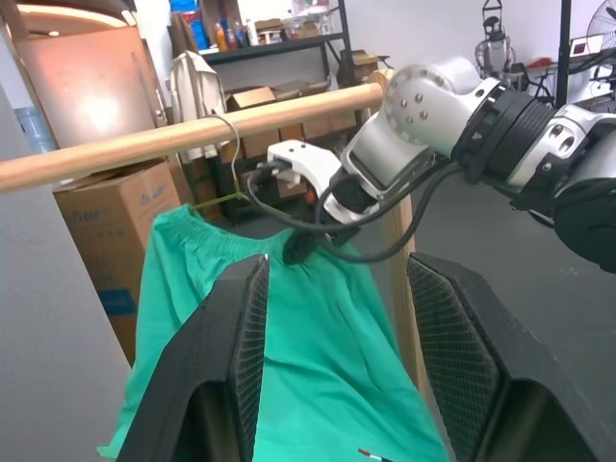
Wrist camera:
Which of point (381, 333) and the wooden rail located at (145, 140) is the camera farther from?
point (381, 333)
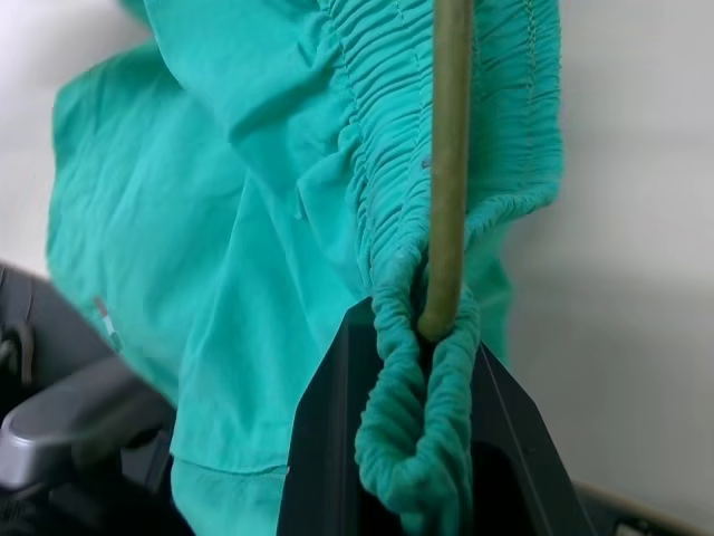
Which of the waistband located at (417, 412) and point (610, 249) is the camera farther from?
point (610, 249)
